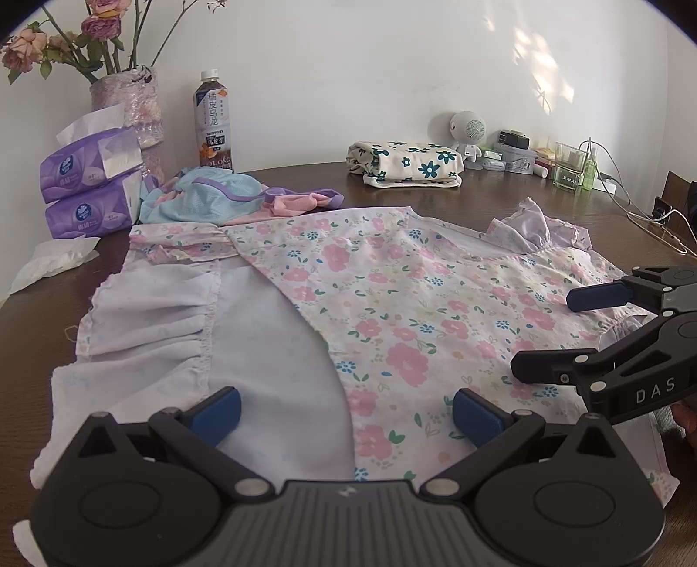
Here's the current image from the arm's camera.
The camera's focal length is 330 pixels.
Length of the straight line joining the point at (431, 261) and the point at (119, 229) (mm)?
398 mm

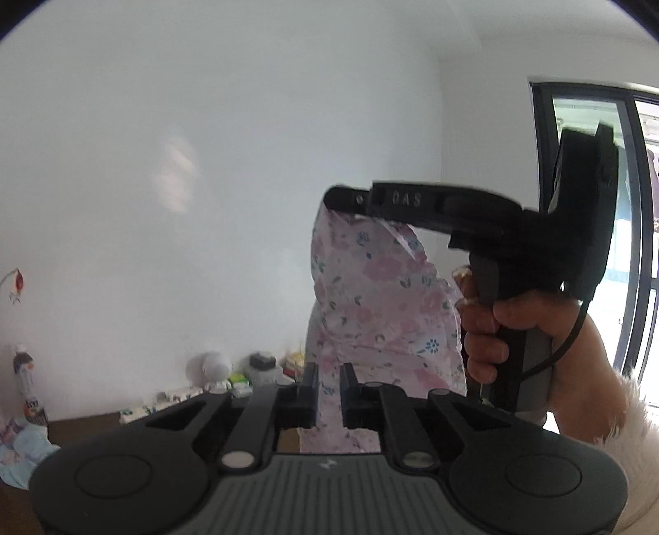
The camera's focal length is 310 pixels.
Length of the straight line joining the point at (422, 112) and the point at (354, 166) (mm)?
744 mm

